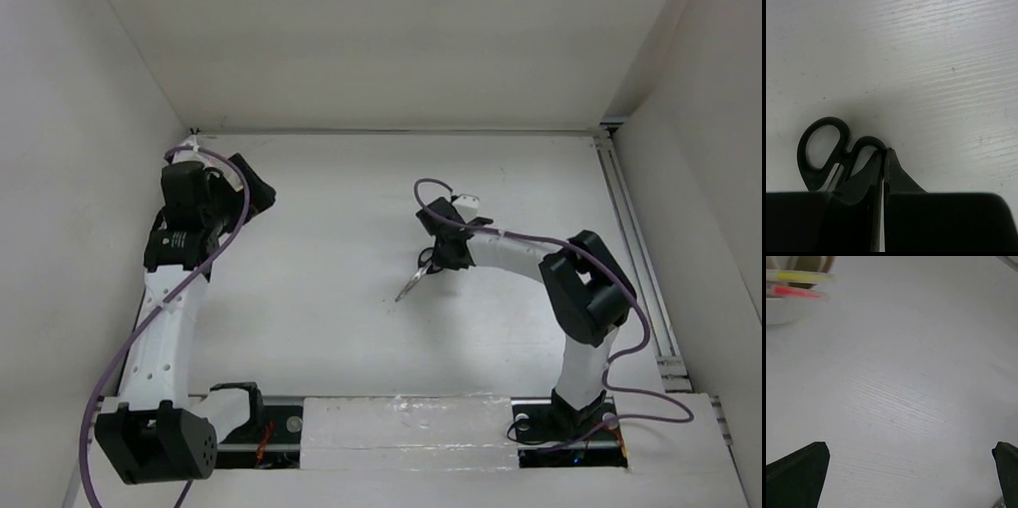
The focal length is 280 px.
> Does the end effector need a leftward or rightward shift to align with the pink pen near x=781, y=291?
left
> How much approach distance remains between the fingertips and the pink pen near x=781, y=291? Give it in mm. Number only.
175
